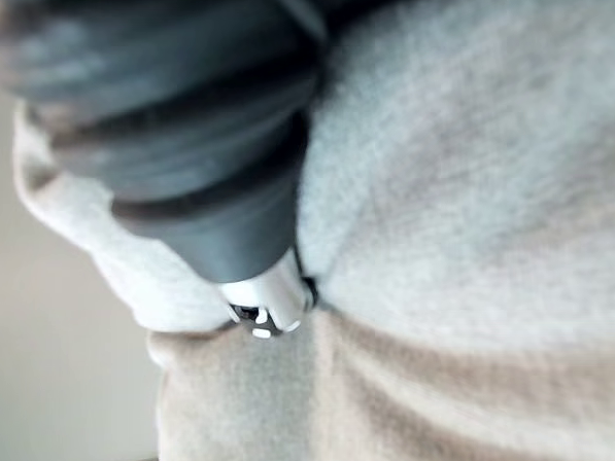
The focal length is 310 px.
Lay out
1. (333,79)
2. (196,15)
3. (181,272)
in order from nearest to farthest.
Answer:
(196,15) → (333,79) → (181,272)

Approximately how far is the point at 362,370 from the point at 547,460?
1.79 inches

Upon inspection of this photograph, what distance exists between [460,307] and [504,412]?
25 millimetres

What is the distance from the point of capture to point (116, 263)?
0.091 m

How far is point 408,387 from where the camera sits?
8.4 centimetres

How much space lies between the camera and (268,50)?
0.181 ft

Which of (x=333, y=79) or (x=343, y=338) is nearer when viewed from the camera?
(x=333, y=79)

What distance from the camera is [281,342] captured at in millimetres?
104

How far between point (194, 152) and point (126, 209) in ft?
0.071

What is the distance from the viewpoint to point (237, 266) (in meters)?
0.075

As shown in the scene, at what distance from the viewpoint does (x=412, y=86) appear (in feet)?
0.212

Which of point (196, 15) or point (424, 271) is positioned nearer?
point (196, 15)

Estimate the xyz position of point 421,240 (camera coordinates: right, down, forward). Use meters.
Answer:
(0.027, 0.002, 0.074)

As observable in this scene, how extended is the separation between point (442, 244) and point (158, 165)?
6.2 centimetres

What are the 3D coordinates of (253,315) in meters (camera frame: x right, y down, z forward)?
(-0.016, 0.025, 0.089)

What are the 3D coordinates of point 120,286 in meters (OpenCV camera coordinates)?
(-0.061, 0.018, 0.099)

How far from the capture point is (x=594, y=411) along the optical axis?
6.1 centimetres

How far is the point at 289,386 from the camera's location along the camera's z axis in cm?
10.3

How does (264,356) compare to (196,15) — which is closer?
(196,15)

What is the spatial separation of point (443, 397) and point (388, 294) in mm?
29

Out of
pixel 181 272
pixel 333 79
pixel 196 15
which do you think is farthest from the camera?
pixel 181 272

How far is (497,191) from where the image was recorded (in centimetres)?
6.7
